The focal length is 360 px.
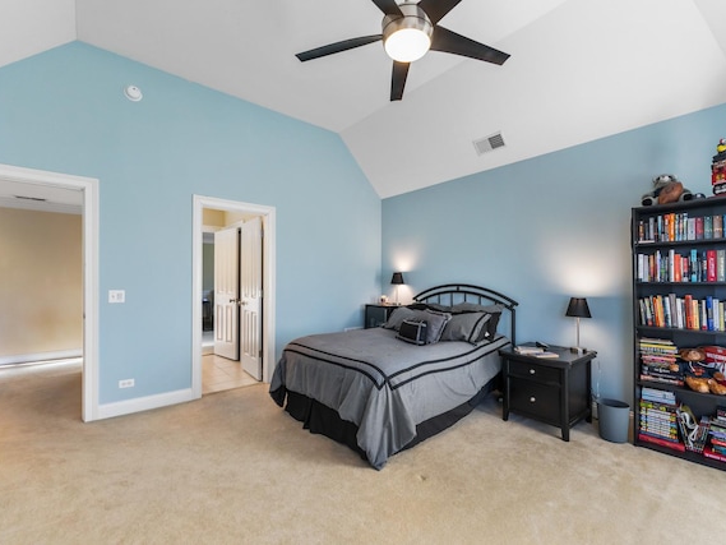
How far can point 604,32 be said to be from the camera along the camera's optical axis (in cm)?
260

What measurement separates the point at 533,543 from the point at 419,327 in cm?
193

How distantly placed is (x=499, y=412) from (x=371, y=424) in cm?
168

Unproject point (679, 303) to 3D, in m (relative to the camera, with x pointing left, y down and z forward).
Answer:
(-2.36, 0.23, 2.60)

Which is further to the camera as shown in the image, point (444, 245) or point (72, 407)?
point (444, 245)

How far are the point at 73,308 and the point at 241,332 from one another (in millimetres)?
3082

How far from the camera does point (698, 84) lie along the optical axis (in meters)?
2.62

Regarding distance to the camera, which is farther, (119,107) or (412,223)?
(412,223)

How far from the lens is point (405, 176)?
5.02 meters

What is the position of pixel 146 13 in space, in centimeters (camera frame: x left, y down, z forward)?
(172, -207, 291)

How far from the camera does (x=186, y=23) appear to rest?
2.99 meters

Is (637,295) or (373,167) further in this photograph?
(373,167)

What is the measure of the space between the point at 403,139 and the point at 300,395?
10.6ft

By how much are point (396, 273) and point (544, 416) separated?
2.67 meters

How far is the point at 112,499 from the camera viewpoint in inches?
85.3

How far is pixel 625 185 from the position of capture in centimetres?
313

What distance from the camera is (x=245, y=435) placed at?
3.00 metres

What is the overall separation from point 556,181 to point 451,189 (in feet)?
4.37

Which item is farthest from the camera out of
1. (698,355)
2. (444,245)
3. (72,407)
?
(444,245)

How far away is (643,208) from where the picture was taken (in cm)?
269

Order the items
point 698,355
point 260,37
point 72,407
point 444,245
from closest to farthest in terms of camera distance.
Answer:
point 698,355, point 260,37, point 72,407, point 444,245

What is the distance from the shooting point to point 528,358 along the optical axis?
3.09 metres

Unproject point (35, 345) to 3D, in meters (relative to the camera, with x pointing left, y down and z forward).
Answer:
(5.05, 1.12, 5.67)
